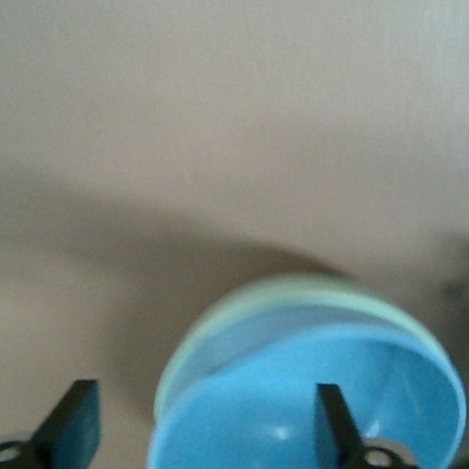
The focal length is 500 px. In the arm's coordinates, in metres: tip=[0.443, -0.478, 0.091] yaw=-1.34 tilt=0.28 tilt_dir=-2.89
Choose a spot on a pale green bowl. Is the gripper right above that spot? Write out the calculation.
Pale green bowl: at (266, 293)
Going straight down, the gripper lands at: (211, 352)
Error right in the image ≈ 0.024 m
Error up in the image ≈ 0.010 m
Image right, in the arm's axes = (cos(yaw), sin(yaw)) = (cos(-1.34), sin(-1.34)) = (0.229, -0.973)
Image up, in the arm's axes = (-sin(yaw), cos(yaw)) = (0.973, 0.229)
Move = error right · image right + error up · image up = 0.024 · (0.229, -0.973) + 0.010 · (0.973, 0.229) = (0.015, -0.021) m
Goal = tip + move = (0.443, -0.478) + (0.015, -0.021) = (0.458, -0.499) m
Distance to move = √(0.015² + (-0.021)²) = 0.026 m
Lined up (within 0.02 m)? 0.026 ≥ 0.02, so no
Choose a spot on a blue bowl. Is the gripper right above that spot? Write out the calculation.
Blue bowl: at (253, 465)
Going straight down, the gripper lands at: (211, 352)
Error right in the image ≈ 0.017 m
Error up in the image ≈ -0.084 m
Image right, in the arm's axes = (cos(yaw), sin(yaw)) = (cos(-1.34), sin(-1.34)) = (0.229, -0.973)
Image up, in the arm's axes = (-sin(yaw), cos(yaw)) = (0.973, 0.229)
Move = error right · image right + error up · image up = 0.017 · (0.229, -0.973) + (-0.084) · (0.973, 0.229) = (-0.078, -0.036) m
Goal = tip + move = (0.443, -0.478) + (-0.078, -0.036) = (0.365, -0.514) m
Distance to move = √((-0.078)² + (-0.036)²) = 0.086 m
Lined up (within 0.02 m)? 0.086 ≥ 0.02, so no
